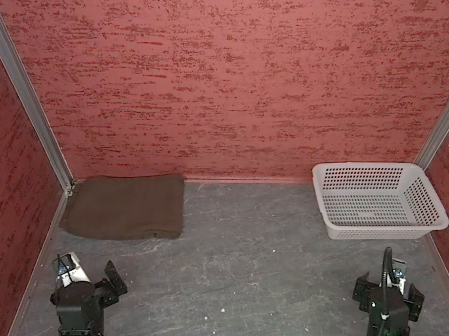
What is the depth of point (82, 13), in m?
0.846
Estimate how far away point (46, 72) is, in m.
0.966
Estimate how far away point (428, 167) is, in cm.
117.7
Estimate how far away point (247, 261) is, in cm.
104.0
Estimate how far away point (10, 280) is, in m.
0.952
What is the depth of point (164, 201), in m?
1.182
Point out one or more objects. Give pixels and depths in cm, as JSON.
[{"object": "white perforated plastic basket", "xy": [396, 200], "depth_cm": 118.1}]
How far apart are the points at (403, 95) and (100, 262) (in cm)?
99.2
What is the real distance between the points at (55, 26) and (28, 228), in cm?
55.0
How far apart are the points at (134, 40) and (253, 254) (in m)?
0.653
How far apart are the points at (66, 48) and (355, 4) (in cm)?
71.6
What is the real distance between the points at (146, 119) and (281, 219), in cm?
51.7
